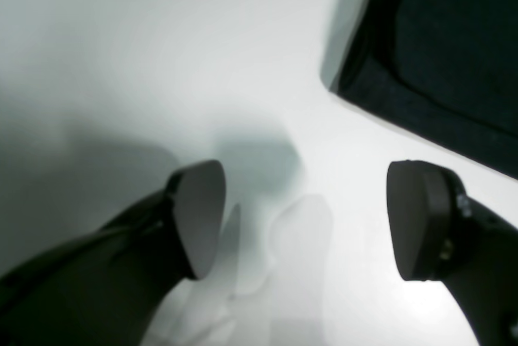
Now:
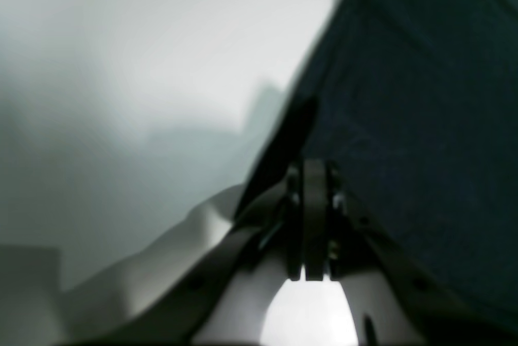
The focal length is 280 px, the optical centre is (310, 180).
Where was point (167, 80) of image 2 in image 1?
out of view
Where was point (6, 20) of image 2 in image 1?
out of view
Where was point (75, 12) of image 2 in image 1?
out of view
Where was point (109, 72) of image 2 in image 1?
out of view
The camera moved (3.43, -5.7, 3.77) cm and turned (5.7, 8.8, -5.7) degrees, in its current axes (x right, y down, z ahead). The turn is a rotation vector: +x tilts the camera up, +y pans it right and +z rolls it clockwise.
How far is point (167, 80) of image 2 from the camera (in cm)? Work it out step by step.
Same point in image 1: out of view, so can't triangulate
Depth: about 13.7 cm
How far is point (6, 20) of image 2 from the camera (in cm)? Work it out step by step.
Same point in image 1: out of view, so can't triangulate
Depth: about 12.0 cm
